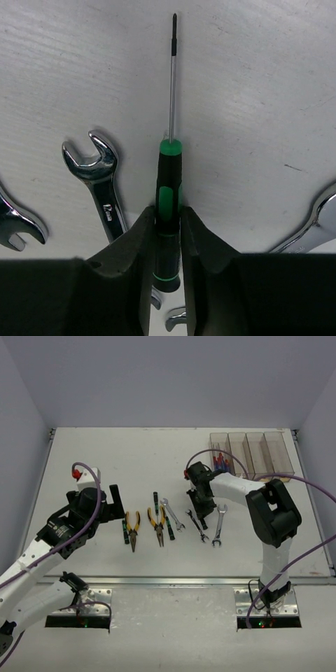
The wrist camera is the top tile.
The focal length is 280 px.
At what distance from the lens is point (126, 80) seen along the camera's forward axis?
0.110 m

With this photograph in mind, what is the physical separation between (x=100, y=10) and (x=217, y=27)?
0.137ft

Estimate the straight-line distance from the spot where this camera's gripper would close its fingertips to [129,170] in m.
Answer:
0.033

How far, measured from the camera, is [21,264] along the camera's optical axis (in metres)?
0.034

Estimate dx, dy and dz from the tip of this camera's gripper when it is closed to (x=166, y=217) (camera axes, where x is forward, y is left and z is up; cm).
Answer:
(-1.3, 0.0, 0.0)

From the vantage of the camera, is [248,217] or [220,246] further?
[248,217]

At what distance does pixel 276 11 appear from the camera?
9.5cm

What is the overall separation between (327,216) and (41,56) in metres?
0.152

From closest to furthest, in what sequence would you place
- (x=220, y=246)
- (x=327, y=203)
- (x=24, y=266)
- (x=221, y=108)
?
(x=24, y=266) → (x=220, y=246) → (x=221, y=108) → (x=327, y=203)

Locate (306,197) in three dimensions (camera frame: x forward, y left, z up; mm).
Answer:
(142, -72, -16)

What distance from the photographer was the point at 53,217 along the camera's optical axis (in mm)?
154

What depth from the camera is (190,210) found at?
13.4 cm

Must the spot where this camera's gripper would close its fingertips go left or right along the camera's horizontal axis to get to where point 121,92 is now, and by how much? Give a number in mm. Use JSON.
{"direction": "left", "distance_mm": 18}

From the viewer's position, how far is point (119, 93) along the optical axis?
0.113 m

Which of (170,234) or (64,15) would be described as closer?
(64,15)

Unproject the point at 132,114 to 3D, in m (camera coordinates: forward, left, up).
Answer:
(0.118, 0.015, 0.023)

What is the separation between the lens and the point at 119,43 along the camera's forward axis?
0.335ft

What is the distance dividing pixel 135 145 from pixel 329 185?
99 millimetres

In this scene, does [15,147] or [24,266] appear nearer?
[24,266]

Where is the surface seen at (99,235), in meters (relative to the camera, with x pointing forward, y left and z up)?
(0.161, 0.040, -0.039)

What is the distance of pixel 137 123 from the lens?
0.120 meters

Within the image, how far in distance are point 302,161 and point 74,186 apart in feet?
0.372

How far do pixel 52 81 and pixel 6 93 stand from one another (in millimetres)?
21

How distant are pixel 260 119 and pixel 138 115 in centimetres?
5.2

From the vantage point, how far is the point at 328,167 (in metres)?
0.131

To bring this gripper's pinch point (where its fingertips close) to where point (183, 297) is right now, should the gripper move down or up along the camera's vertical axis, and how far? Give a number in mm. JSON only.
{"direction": "down", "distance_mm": 69}

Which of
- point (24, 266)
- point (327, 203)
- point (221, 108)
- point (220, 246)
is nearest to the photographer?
point (24, 266)
